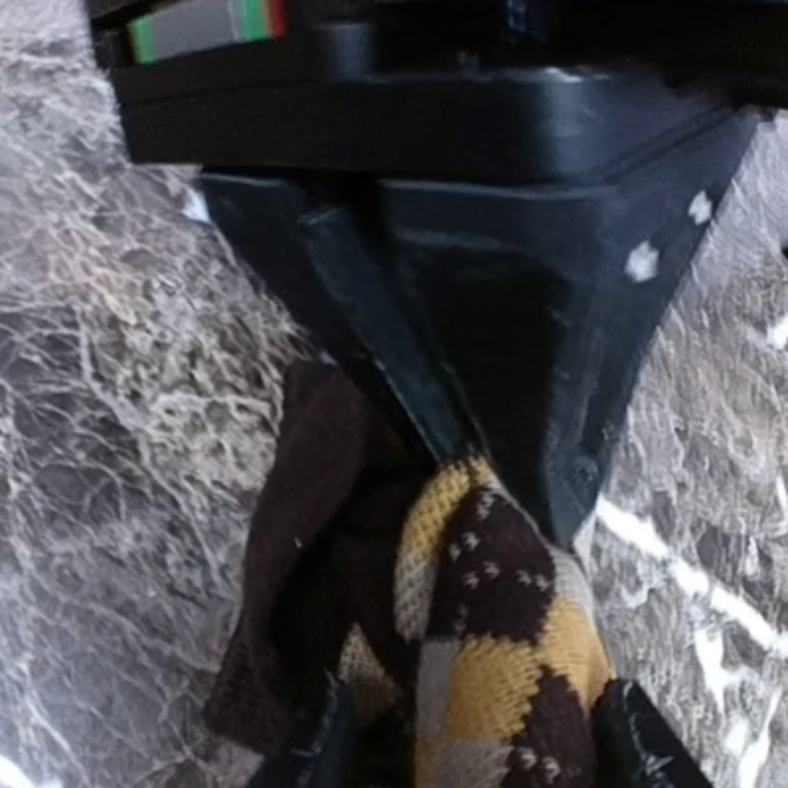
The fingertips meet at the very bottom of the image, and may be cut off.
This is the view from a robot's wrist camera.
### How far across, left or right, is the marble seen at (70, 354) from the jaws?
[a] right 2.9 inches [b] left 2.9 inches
b

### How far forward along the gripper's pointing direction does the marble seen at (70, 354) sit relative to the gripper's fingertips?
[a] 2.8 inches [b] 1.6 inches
b

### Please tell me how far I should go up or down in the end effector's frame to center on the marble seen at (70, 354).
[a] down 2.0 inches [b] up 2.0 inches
b

